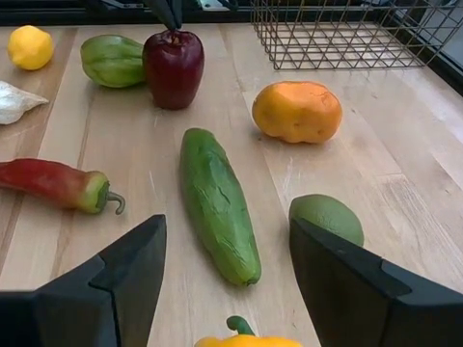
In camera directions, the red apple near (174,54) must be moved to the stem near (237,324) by 51 millimeters right, 214 millimeters down and 142 millimeters back.
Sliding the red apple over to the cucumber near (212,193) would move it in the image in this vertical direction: down.
